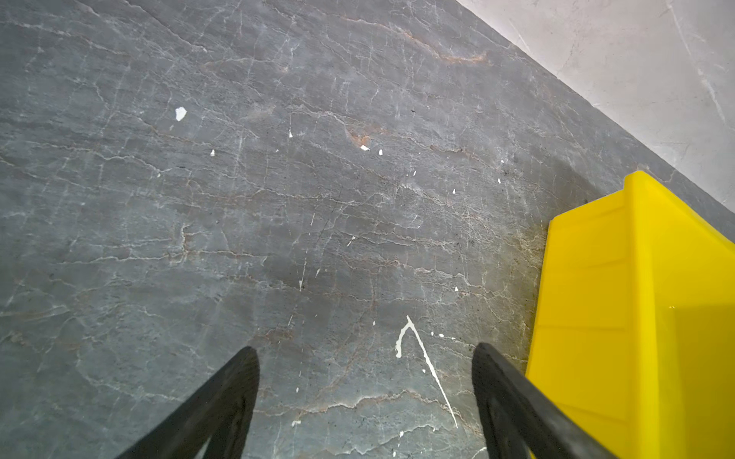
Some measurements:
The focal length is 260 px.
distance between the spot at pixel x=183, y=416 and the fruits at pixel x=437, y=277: fruits not visible
shallower of the spot at pixel x=170, y=103 and the bin at pixel x=636, y=318: the bin at pixel x=636, y=318
counter (x, y): x=278, y=199
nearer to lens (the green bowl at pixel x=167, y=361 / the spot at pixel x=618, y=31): no green bowl in this image
camera depth of the spot at pixel x=99, y=240: 13.7 cm
